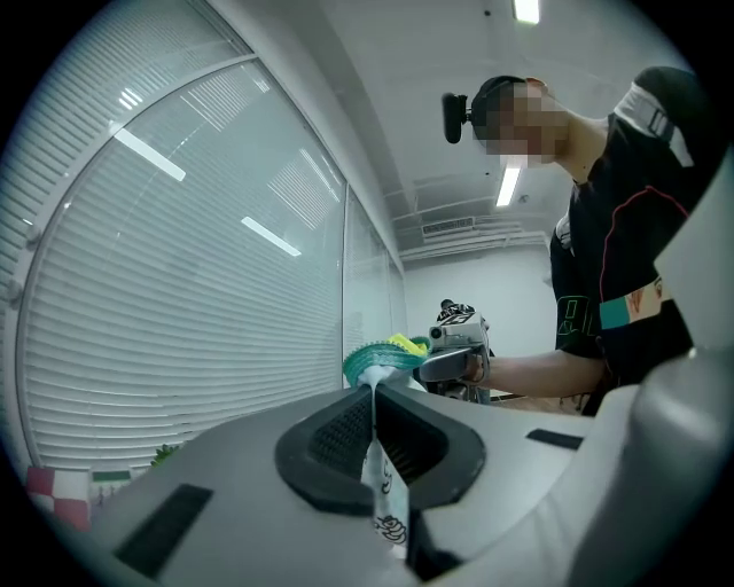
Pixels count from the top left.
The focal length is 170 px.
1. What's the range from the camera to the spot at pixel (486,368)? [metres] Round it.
0.21 metres
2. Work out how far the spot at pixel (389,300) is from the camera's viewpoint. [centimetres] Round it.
196 centimetres
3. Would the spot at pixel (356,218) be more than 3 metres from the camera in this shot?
no
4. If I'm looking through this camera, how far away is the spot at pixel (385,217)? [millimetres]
2391 millimetres
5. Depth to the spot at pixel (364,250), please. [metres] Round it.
1.42 metres
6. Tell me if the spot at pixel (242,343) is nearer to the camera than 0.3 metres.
no
